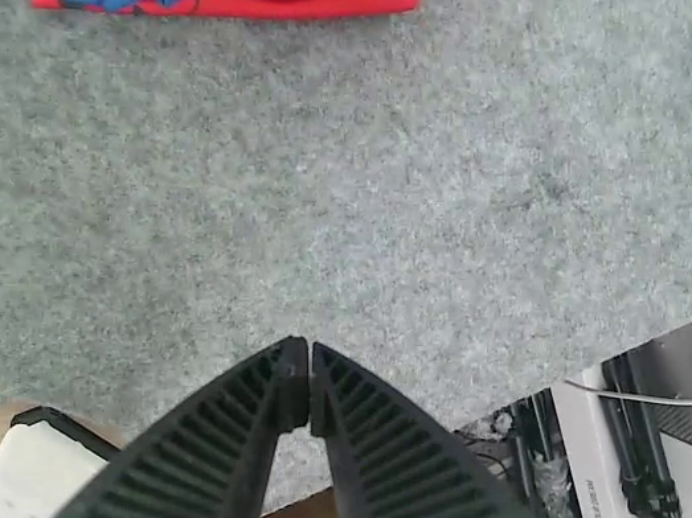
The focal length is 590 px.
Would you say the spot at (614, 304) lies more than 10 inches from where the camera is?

Yes.

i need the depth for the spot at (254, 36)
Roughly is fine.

10 inches.

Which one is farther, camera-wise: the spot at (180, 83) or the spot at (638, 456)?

The spot at (638, 456).

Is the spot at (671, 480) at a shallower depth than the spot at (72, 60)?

No.

